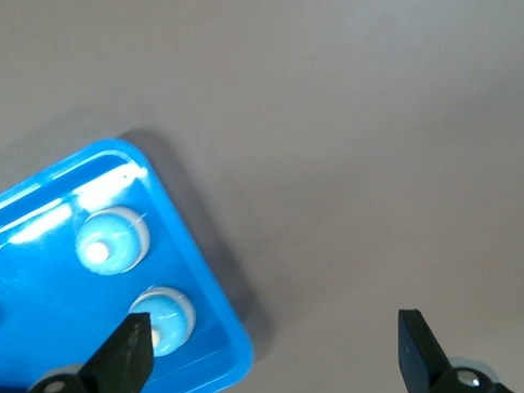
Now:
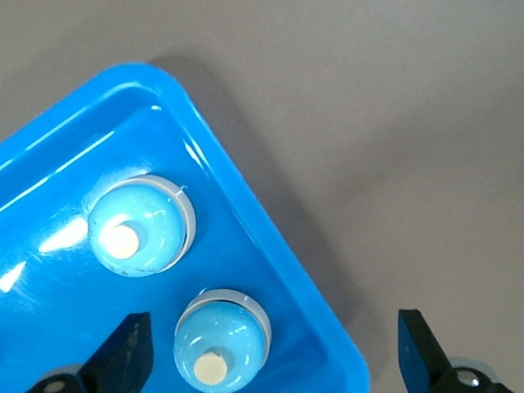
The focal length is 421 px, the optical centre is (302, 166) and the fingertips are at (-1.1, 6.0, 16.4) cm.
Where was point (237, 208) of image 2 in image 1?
[176, 238]
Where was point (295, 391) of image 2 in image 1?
[205, 361]
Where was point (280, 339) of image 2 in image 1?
[200, 325]
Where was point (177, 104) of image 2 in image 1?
[140, 166]
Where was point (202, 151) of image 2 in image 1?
[156, 199]
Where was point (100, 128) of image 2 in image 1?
[85, 176]
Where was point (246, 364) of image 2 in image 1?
[172, 338]
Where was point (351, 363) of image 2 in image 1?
[242, 346]
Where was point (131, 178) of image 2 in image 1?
[106, 208]
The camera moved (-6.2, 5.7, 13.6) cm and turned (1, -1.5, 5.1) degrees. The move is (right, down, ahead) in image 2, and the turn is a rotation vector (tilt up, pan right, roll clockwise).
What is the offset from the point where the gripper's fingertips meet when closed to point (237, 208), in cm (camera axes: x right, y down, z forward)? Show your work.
In image 1: (176, 238)
Lens distortion: small
Corrected for the turn = (176, 238) rotated by (-1, 1.5, -5.1) degrees = (195, 255)
Shift in y = 255 - 208 = 47 px
Pixels from centre = 255 - 166 = 89 px
Depth = (focal length * move down - pixels from centre * move ahead) / shift = (421 * 5.7 - 89 * 13.6) / 47 = (2399.7 - 1210.4) / 47 = 1189.3 / 47 = 25.3 cm
Right of the camera = (x - centre x) * depth / focal length = (237 - 302) * 25.3 / 421 = -3.9 cm
Down from the camera = (y - centre y) * depth / focal length = (208 - 166) * 25.3 / 421 = 2.5 cm
From the fingertips = (right, down, depth) - fingertips = (-3.9, 2.5, 25.3) - (-1.1, 6.0, 16.4) = (-2.8, -3.5, 8.9) cm
Would closing now pinch that exact spot? no
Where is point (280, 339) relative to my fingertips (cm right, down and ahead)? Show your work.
In image 1: (200, 325)
Lens distortion: small
Corrected for the turn = (200, 325) rotated by (-1, 1.5, -5.1) degrees = (226, 341)
Shift in x = 226 - 280 = -54 px
Pixels from centre = 226 - 302 = -76 px
Depth = (focal length * move right - pixels from centre * move ahead) / shift = (421 * (-6.2) - (-76) * 13.6) / (-54) = (-2610.2 - (-1033.6)) / (-54) = -1576.6 / (-54) = 29.2 cm
Right of the camera = (x - centre x) * depth / focal length = (280 - 302) * 29.2 / 421 = -1.5 cm
Down from the camera = (y - centre y) * depth / focal length = (339 - 166) * 29.2 / 421 = 12.0 cm
From the fingertips = (right, down, depth) - fingertips = (-1.5, 12.0, 29.2) - (-1.1, 6.0, 16.4) = (-0.4, 6.0, 12.8) cm
Would closing now pinch that exact spot? no
